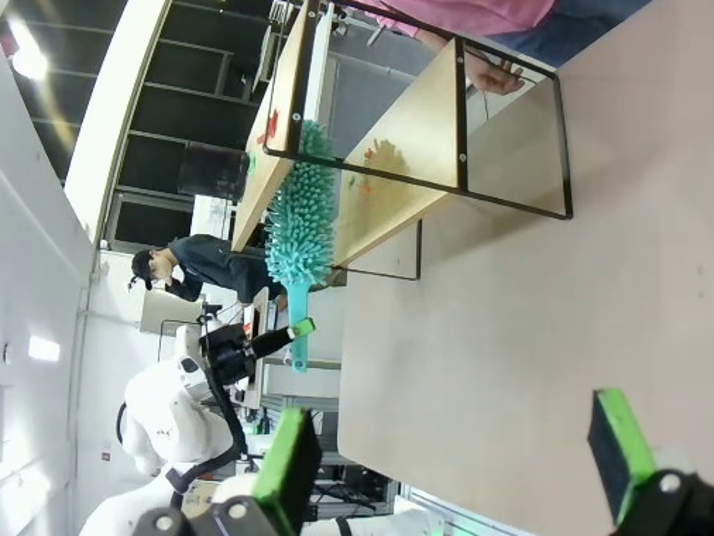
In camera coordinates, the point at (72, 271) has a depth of 164.2 inches.
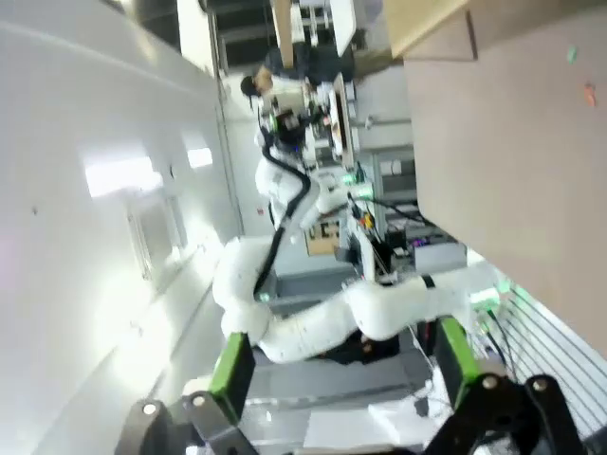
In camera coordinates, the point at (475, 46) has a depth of 21.2 inches.
